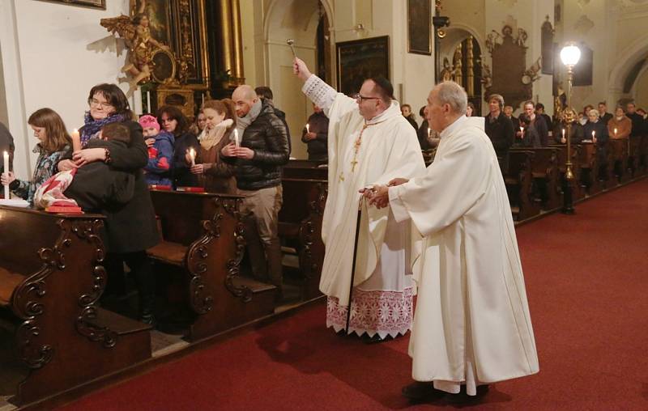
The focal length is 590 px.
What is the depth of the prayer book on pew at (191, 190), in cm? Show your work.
Endpoints: (176, 188), (204, 190)
Real span ≈ 23.0 cm
Span in pixels = √((204 − 176)² + (190 − 188)²) = 28 px
Distance from the camera = focal length × real span / span in pixels = 590 × 23.0 / 28 = 484.6 cm
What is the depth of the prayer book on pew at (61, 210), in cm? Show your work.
Endpoints: (44, 209), (81, 210)
Real span ≈ 21.5 cm
Span in pixels = √((81 − 44)² + (210 − 209)²) = 37 px
Distance from the camera = focal length × real span / span in pixels = 590 × 21.5 / 37 = 342.8 cm
